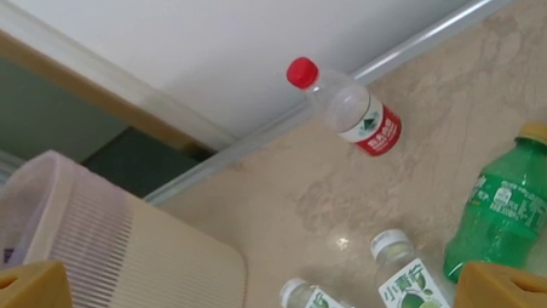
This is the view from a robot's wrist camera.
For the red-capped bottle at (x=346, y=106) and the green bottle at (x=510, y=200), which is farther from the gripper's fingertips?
red-capped bottle
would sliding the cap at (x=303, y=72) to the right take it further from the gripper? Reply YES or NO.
YES.
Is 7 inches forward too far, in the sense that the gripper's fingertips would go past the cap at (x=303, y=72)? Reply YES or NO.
NO.
